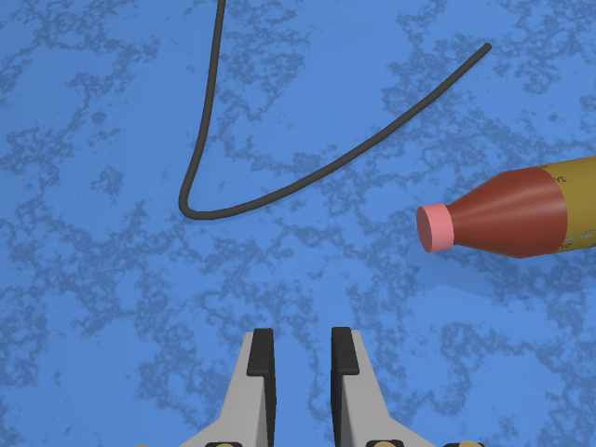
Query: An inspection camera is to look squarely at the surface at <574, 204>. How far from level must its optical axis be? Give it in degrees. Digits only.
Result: 75
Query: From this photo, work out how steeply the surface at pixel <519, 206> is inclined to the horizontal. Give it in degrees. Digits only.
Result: 23
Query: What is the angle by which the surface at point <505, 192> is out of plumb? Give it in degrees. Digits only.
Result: 60
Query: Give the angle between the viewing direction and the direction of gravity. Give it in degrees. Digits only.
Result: 19
